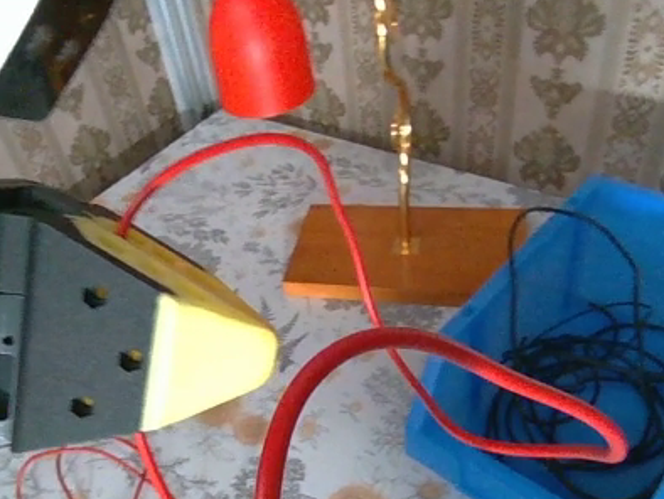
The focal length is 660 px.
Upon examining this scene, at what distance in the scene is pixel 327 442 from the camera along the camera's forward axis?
491mm

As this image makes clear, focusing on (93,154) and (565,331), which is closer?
(565,331)

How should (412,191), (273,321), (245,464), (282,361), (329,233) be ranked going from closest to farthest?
(245,464) → (282,361) → (273,321) → (329,233) → (412,191)

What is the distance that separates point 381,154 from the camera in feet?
2.578

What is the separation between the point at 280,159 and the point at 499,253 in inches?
12.22

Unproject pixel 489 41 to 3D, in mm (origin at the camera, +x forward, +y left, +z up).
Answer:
(670, -149, 198)

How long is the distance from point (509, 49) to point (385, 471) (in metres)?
0.418

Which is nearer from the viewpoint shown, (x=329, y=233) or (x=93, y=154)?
(x=329, y=233)

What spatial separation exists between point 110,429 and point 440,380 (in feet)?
0.967

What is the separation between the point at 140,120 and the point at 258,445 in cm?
57.2

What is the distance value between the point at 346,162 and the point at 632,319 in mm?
362

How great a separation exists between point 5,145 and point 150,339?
711mm

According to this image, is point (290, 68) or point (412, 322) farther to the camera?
point (412, 322)

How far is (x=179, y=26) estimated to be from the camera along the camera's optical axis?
2.907 ft

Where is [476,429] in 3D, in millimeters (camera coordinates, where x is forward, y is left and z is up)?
(481, -103, -130)

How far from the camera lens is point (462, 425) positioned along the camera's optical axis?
18.71 inches

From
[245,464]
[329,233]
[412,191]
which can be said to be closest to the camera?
[245,464]

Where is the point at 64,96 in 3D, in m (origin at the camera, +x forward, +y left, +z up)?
(0.802, 0.332, 0.190)

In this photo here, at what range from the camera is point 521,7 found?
2.077 ft

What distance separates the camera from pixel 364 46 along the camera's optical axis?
75.9cm

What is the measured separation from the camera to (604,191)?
1.662ft

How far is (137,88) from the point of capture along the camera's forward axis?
889mm

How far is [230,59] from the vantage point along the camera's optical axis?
1.690ft
